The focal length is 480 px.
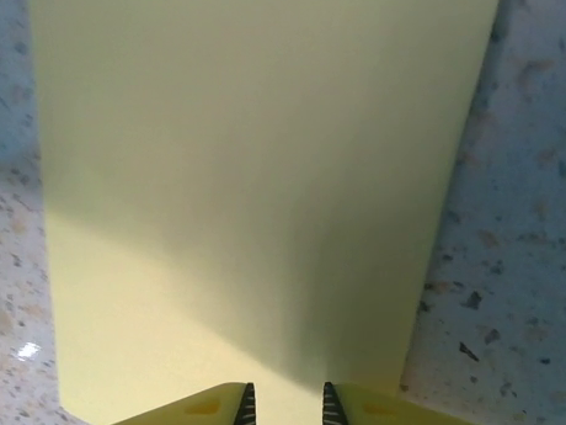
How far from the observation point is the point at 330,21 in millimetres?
79

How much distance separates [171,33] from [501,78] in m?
0.059

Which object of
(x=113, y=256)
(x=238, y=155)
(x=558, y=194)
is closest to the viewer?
(x=558, y=194)

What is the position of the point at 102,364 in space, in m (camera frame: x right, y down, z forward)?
(-0.049, 0.042, 0.130)

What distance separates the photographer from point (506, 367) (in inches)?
3.25

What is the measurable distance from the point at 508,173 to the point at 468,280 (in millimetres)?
19

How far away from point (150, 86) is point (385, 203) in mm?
52

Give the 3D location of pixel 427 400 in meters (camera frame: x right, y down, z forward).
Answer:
(0.028, 0.036, 0.091)

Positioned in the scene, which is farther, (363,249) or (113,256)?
(113,256)

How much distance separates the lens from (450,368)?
87mm

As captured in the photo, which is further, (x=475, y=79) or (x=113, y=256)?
(x=113, y=256)

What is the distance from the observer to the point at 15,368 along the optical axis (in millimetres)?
151

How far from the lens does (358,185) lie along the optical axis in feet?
0.277

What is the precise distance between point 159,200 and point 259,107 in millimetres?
32

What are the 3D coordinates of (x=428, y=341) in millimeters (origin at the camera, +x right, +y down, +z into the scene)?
(27, 24, 88)

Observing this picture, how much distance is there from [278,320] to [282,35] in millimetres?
56

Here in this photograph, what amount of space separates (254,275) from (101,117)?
4.8 cm

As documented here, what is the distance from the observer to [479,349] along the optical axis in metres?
0.084

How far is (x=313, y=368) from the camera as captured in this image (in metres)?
0.100

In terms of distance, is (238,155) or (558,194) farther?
(238,155)

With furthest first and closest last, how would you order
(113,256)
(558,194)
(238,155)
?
(113,256) → (238,155) → (558,194)

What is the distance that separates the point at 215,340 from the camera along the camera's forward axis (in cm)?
10.9

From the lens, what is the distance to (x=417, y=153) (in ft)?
0.258
